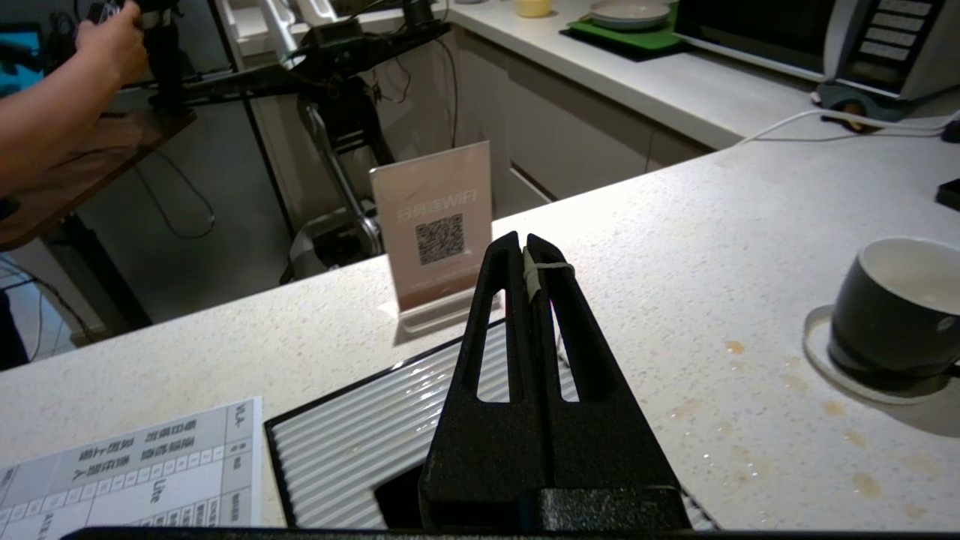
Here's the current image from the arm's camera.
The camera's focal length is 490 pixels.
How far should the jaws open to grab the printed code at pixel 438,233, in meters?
Just about 0.04 m.
